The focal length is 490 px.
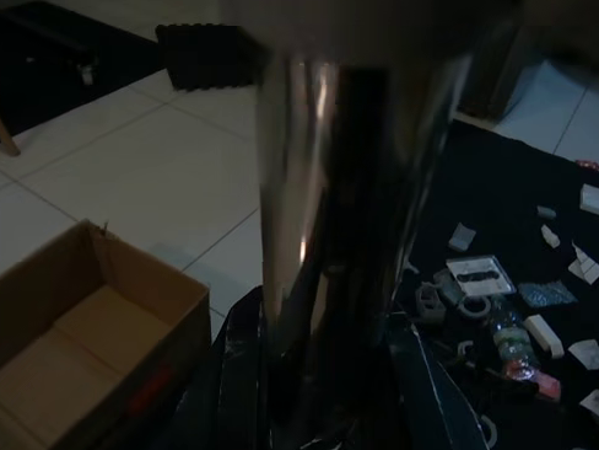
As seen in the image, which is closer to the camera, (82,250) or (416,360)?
(416,360)

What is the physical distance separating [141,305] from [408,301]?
0.524m

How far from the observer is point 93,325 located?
0.883 meters

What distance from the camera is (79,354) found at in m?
0.838

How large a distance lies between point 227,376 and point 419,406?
27mm

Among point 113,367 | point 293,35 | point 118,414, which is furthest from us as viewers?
point 113,367

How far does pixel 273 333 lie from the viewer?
2.97 inches

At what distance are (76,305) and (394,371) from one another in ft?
3.109

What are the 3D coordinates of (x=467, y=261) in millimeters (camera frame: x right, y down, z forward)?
(369, 82, 1113)

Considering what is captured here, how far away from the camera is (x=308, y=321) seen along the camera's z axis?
0.070 meters

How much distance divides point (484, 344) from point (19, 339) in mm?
839

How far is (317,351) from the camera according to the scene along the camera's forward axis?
73 mm

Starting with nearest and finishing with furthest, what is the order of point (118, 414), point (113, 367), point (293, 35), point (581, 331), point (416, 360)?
point (293, 35) < point (416, 360) < point (118, 414) < point (113, 367) < point (581, 331)

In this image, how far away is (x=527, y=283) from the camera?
1.098 meters

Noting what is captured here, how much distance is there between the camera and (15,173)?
118.7cm

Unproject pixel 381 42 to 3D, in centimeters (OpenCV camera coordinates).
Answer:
(0.9, -1.9, 5.4)

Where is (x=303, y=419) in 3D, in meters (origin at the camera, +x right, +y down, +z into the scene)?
(0.001, 0.034, 0.085)

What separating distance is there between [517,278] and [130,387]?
0.835 metres

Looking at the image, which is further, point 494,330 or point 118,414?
point 494,330

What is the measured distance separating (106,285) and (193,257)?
0.187 metres

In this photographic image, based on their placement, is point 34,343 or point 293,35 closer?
point 293,35

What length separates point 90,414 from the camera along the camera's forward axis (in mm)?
615

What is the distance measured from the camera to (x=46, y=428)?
2.449 ft
